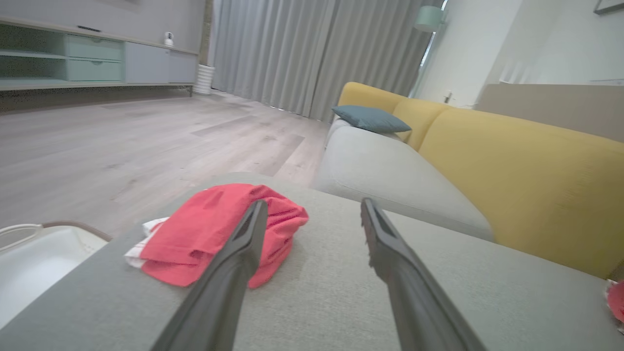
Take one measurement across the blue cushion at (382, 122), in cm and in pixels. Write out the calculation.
Real size ≈ 64.5 cm
Endpoints: (332, 108), (411, 130)
Size in the image = sqrt((411 - 332)^2 + (130 - 108)^2) = 82 px
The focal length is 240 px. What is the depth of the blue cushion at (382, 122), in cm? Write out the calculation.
Distance from the camera = focal length * real size / size in the image = 240 * 64.5 / 82 = 188.8 cm
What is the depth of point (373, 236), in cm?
8.6
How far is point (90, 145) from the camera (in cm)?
118.3
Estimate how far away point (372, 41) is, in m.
3.293
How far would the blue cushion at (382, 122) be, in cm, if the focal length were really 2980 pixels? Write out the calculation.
Distance from the camera = focal length * real size / size in the image = 2980 * 64.5 / 82 = 2344.0 cm
